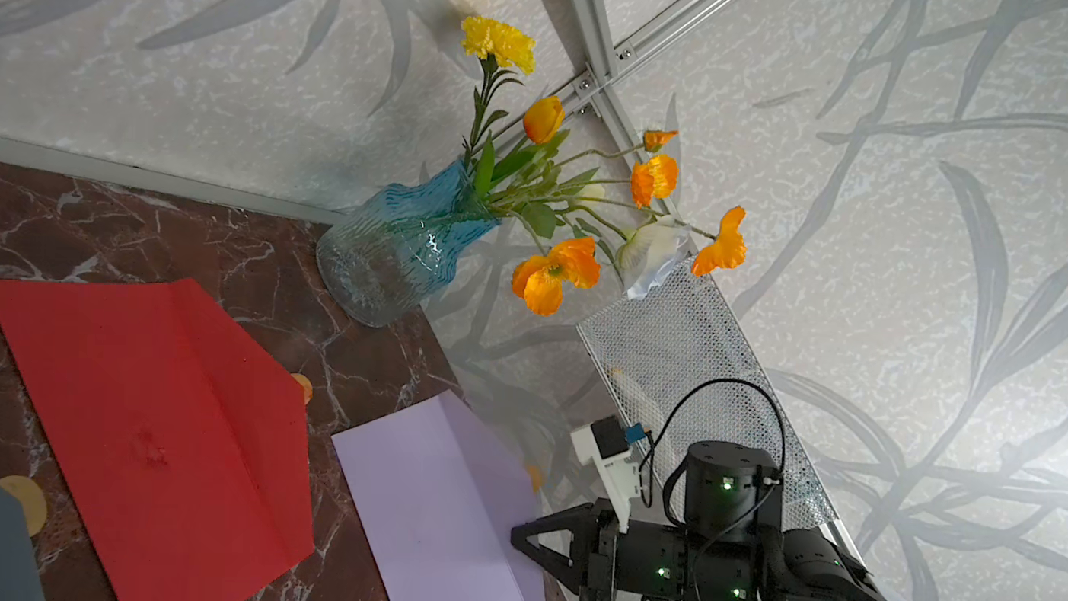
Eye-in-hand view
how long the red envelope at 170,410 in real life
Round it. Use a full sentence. The overall length of the red envelope at 170,410 works out to 0.22 metres.
